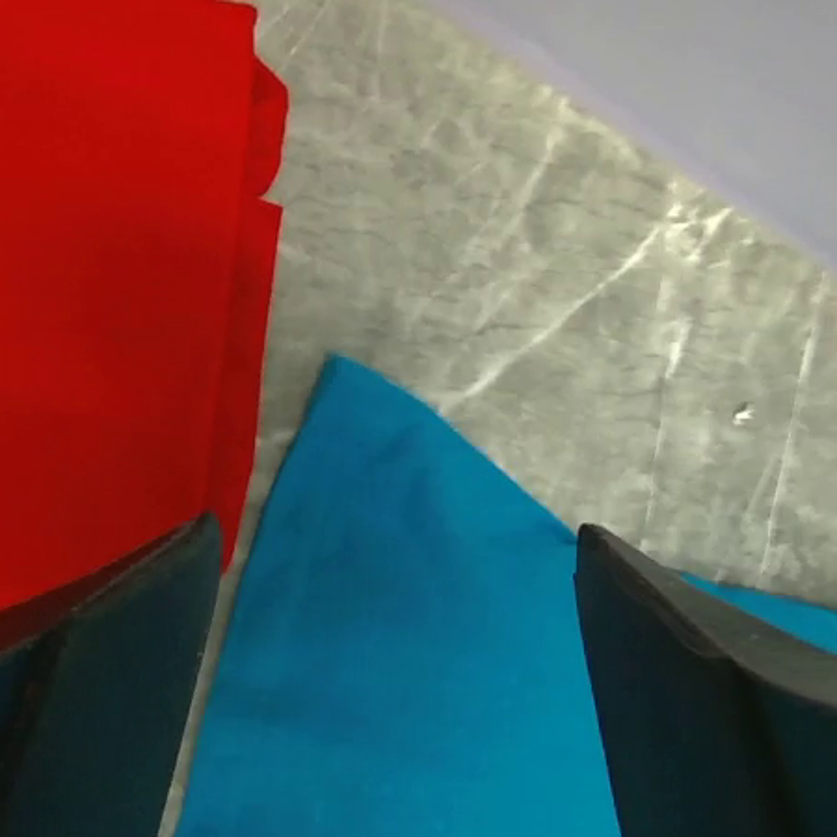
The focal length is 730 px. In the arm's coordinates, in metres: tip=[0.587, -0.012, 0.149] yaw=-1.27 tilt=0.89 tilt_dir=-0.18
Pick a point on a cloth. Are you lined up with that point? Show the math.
Cloth: pixel (53, 166)
Where the gripper would land if it went straight down: (248, 469)
Gap right in the image ≈ -0.056 m
Gap up in the image ≈ 0.086 m
Image right, in the arm's axes = (cos(yaw), sin(yaw)) = (cos(-1.27), sin(-1.27)) = (0.296, -0.955)
Image up, in the arm's axes = (-sin(yaw), cos(yaw)) = (0.955, 0.296)
Move = gap right × image right + gap up × image up = -0.056 × (0.296, -0.955) + 0.086 × (0.955, 0.296) = (0.066, 0.079) m
New position = tip + move = (0.587, -0.012) + (0.066, 0.079) = (0.653, 0.067) m
Length of the move = √(0.066² + 0.079²) = 0.103 m
Lined up (within 0.02 m)? 0.103 ≥ 0.02, so no
